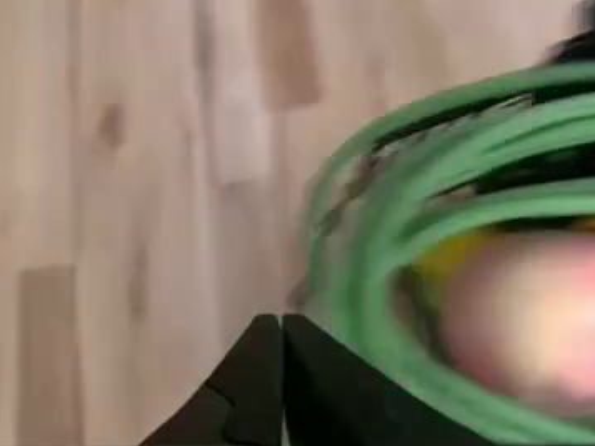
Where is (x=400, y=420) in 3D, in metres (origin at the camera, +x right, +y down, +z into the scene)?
(0.012, 0.023, 0.064)

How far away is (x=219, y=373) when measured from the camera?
7.6cm

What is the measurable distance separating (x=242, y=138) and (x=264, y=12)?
0.109 meters

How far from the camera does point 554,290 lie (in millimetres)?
200

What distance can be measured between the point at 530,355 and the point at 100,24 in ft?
1.252

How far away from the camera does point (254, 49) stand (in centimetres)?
40.4

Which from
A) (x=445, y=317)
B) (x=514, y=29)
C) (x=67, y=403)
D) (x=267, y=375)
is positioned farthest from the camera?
(x=514, y=29)

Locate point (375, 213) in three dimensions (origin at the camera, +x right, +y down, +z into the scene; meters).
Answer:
(0.025, -0.003, 0.179)

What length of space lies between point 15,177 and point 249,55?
0.632 feet

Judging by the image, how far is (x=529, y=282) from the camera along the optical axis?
202 millimetres

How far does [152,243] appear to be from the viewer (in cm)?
35.2

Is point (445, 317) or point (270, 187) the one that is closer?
point (445, 317)

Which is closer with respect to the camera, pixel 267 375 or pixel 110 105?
pixel 267 375

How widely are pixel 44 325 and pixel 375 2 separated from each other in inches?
13.03

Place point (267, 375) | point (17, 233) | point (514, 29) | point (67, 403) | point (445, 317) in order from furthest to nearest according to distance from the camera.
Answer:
point (514, 29) → point (17, 233) → point (67, 403) → point (445, 317) → point (267, 375)

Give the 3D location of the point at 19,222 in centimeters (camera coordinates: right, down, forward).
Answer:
(-19.5, -0.1, 35.7)

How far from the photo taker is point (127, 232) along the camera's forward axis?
13.98 inches

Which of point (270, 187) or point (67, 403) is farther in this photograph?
point (270, 187)

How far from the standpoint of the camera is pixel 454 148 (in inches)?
7.26

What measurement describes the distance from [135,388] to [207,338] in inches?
2.11

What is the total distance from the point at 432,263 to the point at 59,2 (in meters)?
0.372

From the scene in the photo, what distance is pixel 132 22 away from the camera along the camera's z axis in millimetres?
415

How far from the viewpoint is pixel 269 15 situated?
1.359 feet
